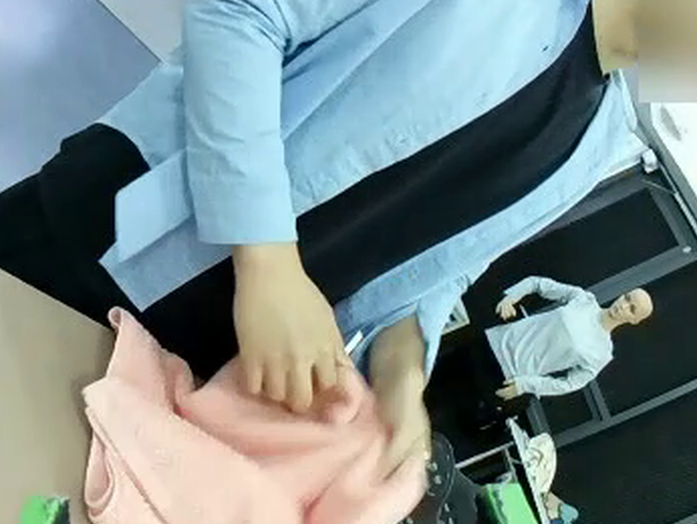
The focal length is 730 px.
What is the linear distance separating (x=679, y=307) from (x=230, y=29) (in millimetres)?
5100

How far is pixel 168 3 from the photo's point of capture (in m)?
4.146

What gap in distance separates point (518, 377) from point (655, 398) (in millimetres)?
2034

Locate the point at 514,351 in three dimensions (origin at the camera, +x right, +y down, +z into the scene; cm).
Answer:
(78.1, 41.1, 334.3)

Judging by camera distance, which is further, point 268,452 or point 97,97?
point 97,97

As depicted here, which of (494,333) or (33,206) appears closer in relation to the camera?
(33,206)

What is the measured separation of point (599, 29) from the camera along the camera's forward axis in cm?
73.6

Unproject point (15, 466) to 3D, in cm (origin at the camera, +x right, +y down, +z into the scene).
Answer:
(-27.2, 16.7, 53.9)

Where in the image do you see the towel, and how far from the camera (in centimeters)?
(212, 496), 66.0 centimeters

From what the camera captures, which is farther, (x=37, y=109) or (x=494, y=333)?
(x=494, y=333)

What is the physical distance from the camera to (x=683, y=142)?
5.457 m

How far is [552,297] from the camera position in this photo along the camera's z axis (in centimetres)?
346.9

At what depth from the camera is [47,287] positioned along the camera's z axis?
75.2cm

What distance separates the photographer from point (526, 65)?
0.718m

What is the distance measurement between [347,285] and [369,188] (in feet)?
0.416

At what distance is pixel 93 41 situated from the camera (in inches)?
116.56

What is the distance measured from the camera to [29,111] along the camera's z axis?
7.473ft

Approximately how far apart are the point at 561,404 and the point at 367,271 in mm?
4638
